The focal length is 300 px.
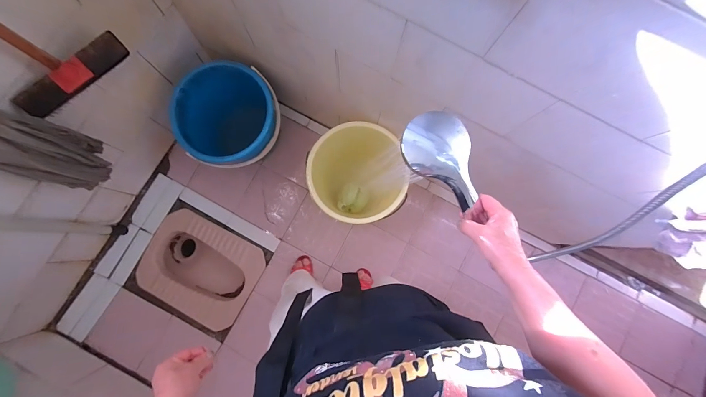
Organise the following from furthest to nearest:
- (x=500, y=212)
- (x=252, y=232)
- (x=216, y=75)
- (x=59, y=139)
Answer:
(x=252, y=232)
(x=216, y=75)
(x=59, y=139)
(x=500, y=212)

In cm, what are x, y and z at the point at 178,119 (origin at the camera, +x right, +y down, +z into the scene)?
(-60.7, -27.6, 104.7)

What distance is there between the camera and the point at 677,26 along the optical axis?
32.6 cm

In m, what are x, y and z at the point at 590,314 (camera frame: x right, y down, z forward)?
(1.033, 0.502, 1.306)

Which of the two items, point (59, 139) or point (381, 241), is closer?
point (59, 139)

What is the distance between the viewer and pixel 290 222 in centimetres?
131.3

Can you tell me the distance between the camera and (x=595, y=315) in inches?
51.15

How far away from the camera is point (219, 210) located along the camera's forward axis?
51.43 inches

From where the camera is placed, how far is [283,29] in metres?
0.768

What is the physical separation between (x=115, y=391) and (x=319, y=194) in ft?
3.198

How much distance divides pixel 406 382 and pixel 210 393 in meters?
1.295

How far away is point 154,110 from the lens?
1141 mm

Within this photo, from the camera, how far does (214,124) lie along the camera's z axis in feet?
4.043

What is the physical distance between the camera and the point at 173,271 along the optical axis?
4.356ft

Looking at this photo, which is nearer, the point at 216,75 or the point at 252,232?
the point at 216,75

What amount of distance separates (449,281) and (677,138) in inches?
35.24

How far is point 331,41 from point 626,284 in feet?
4.879

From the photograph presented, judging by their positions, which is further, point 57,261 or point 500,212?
point 57,261

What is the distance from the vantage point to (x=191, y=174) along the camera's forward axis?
130.8 centimetres

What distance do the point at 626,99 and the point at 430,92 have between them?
36.4cm

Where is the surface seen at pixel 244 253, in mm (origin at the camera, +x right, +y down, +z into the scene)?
(-466, 235, 1287)

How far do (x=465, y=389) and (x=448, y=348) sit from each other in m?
0.040

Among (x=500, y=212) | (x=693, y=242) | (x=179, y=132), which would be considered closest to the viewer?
(x=500, y=212)
